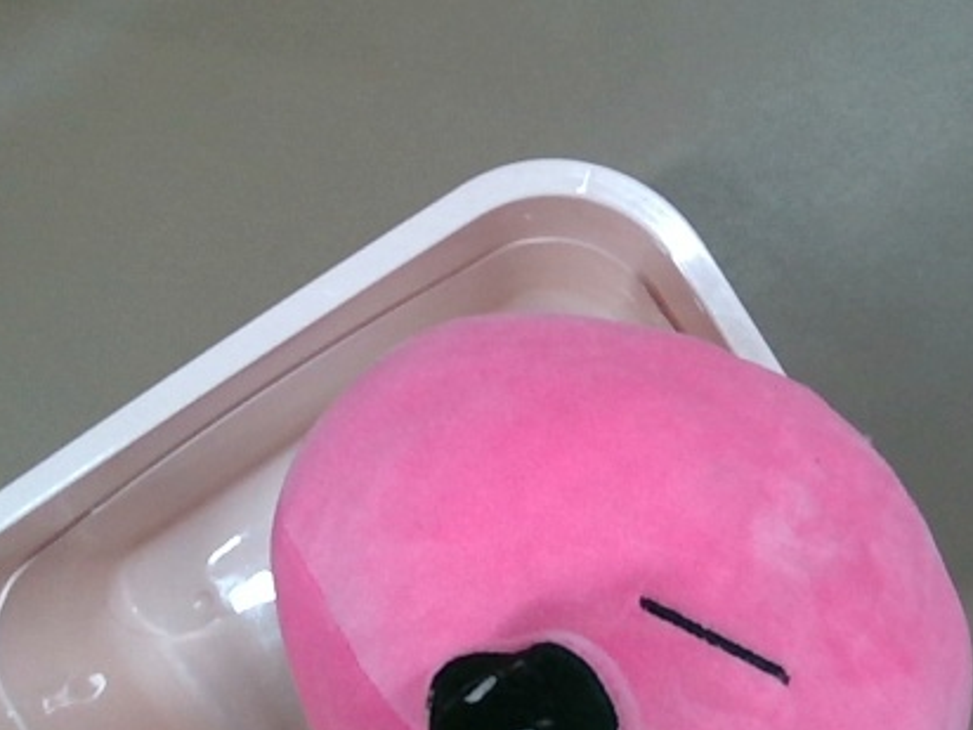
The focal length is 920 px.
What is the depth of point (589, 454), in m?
0.18
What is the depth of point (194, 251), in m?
0.43
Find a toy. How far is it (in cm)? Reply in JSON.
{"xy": [617, 605], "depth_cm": 17.3}
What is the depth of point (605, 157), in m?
0.44
